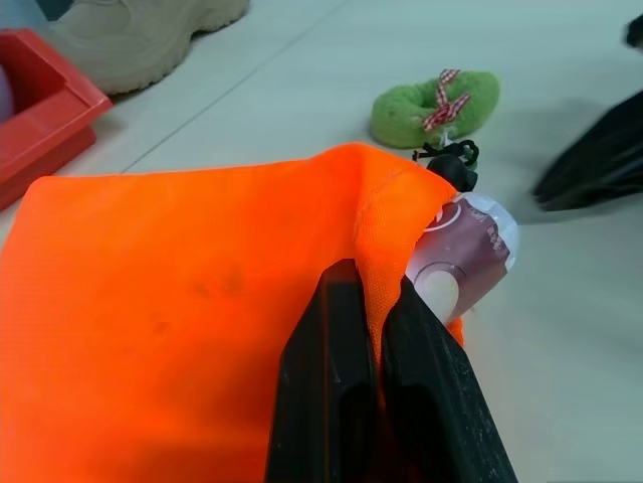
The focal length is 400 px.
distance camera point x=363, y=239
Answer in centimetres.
8.2 cm.

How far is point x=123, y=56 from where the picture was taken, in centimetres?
32.2 cm.

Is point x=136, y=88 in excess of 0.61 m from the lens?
No.

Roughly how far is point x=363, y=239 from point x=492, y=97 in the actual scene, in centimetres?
18.7 cm.

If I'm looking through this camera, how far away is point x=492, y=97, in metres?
0.224 m.

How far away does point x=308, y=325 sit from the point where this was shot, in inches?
2.7 in.

